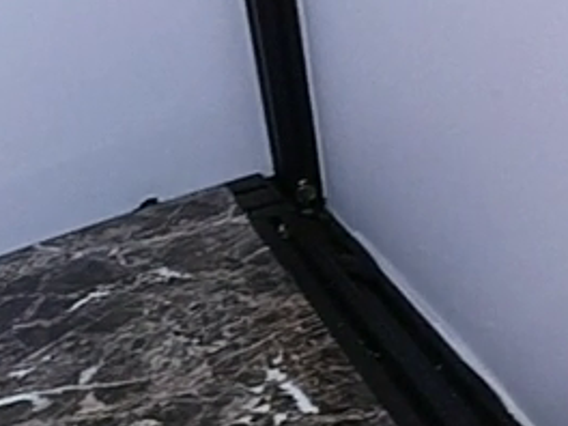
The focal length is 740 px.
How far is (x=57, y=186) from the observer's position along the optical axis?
532 millimetres

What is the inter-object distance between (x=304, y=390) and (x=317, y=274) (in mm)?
108

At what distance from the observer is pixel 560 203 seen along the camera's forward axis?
0.922 feet

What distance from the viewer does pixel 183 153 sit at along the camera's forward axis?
56.0cm

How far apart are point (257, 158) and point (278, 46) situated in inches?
3.87

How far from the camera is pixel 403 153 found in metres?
0.418

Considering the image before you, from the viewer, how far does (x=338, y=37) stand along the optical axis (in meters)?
0.458

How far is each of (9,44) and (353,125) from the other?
24.1 cm

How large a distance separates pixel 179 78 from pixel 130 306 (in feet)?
0.634

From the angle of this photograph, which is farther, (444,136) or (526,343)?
(444,136)

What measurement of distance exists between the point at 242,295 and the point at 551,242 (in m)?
0.181

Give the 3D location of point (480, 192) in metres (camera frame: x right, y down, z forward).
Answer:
(0.093, -0.011, 0.342)

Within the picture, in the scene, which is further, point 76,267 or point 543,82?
point 76,267

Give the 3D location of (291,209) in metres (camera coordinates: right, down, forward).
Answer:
(0.005, -0.002, 0.528)

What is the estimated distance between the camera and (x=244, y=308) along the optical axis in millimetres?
399

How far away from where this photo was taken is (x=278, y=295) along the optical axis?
0.405 meters

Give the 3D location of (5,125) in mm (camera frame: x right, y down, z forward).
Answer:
(-197, -66, 500)

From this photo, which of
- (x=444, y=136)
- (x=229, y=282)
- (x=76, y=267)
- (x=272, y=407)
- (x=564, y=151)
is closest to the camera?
(x=564, y=151)

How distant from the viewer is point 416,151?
1.308 ft

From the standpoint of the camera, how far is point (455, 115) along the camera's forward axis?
0.346m

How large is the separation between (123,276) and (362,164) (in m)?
0.171

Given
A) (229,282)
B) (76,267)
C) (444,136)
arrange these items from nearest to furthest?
(444,136) < (229,282) < (76,267)

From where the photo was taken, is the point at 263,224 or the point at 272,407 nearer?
the point at 272,407
